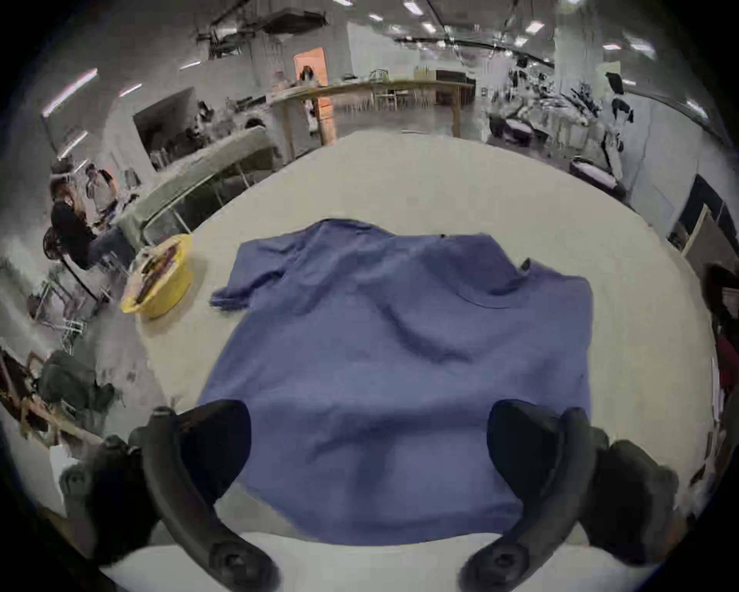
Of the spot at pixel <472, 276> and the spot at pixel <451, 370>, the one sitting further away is the spot at pixel <472, 276>.
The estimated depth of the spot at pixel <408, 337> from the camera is 20.3 cm.
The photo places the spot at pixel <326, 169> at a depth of 55.4 cm.
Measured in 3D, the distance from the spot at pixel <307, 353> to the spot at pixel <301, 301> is 6.3 cm.
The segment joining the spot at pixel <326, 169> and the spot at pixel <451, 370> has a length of 60.6 cm.
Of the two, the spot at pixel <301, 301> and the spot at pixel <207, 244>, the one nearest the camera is the spot at pixel <301, 301>.
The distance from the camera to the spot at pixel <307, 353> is 20.3 cm.
